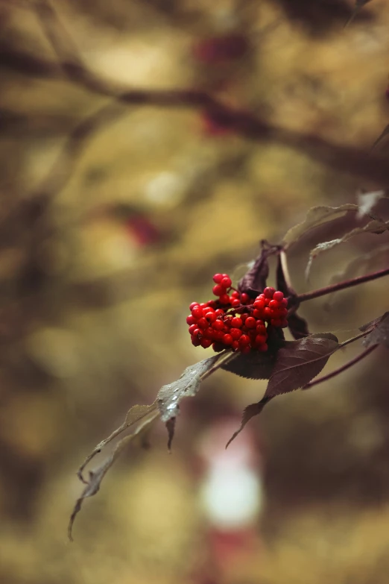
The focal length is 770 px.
depth of the cluster of berries on stalk at pixel (236, 318) Answer: 17 inches.
Looking at this photo, what's the depth of the spot at (278, 331)? Answer: 17 inches.
How far back from the lens is the spot at (264, 362)? Answer: 17 inches.
What depth does the camera see the spot at (246, 338) at? Answer: 17 inches.
Checking: how far is the spot at (273, 324) from my camera right now? Answer: 17 inches.
